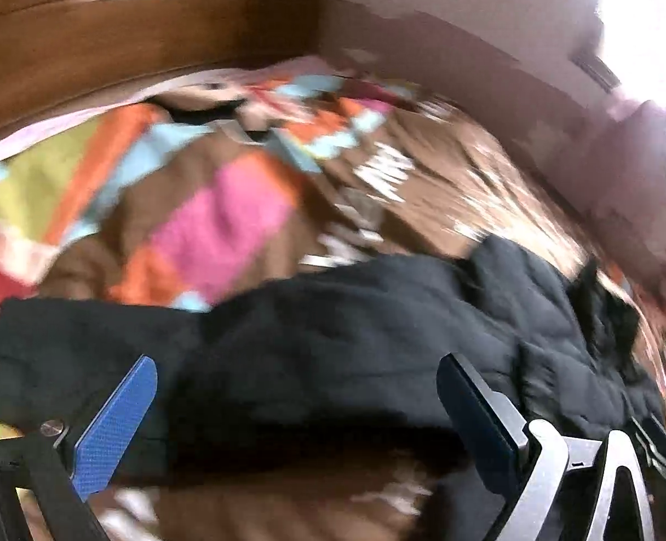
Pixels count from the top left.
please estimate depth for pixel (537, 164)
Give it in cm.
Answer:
Roughly 99.0 centimetres.
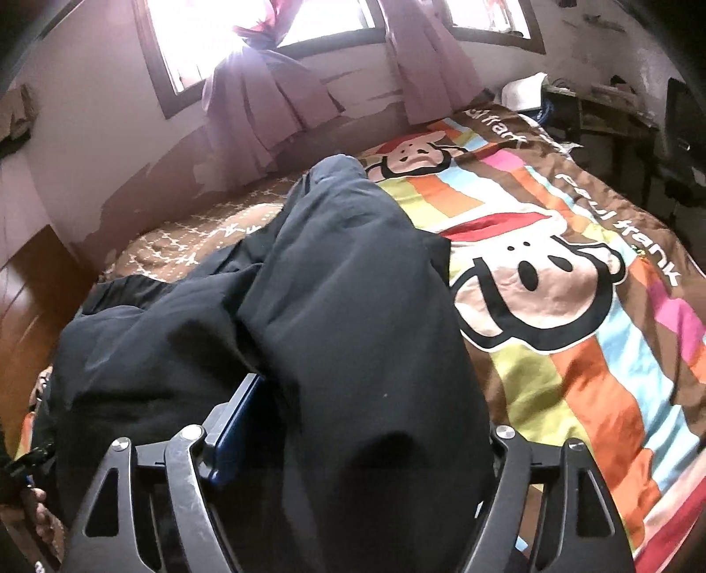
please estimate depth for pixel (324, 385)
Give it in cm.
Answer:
Roughly 9.5 centimetres.
